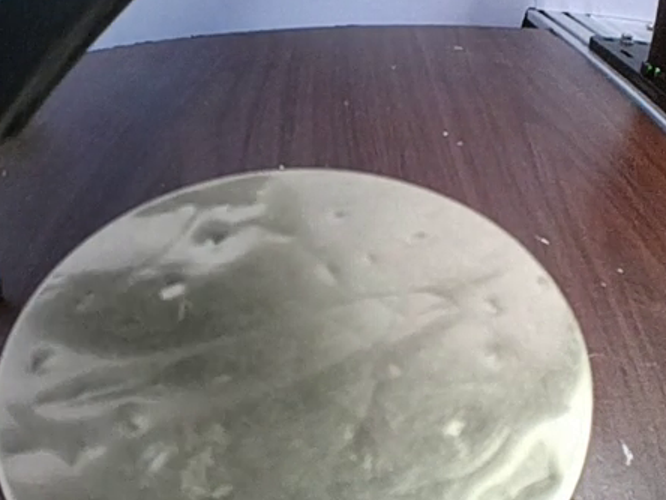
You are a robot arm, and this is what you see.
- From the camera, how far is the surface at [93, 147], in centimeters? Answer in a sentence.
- The surface at [93, 147] has a depth from the camera of 25.4 centimeters.
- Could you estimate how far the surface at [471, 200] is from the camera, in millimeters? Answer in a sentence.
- The distance from the camera to the surface at [471, 200] is 203 millimeters.
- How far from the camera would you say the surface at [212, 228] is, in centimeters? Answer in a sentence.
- The distance between the lens and the surface at [212, 228] is 8.0 centimeters.
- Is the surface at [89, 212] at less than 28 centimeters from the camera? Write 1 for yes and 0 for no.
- 1
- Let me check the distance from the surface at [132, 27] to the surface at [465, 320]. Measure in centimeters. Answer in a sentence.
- The surface at [132, 27] and the surface at [465, 320] are 51.5 centimeters apart.
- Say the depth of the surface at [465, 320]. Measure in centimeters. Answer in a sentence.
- The z-distance from the camera to the surface at [465, 320] is 6.6 centimeters.
